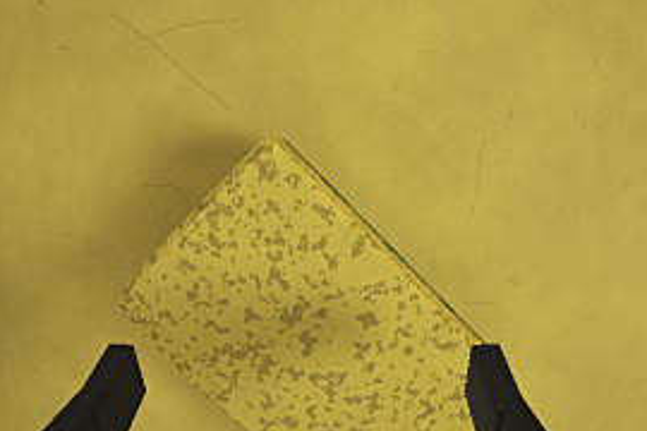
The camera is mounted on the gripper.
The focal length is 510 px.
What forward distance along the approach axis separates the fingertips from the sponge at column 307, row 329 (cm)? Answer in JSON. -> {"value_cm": 2.3}
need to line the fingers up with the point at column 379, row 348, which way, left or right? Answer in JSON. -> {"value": "right"}
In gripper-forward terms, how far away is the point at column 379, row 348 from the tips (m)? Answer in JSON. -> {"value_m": 0.022}
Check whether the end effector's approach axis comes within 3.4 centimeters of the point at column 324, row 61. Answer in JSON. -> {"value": false}
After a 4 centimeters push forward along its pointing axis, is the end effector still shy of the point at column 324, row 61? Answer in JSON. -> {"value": true}
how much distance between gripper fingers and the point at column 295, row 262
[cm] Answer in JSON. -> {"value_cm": 3.1}
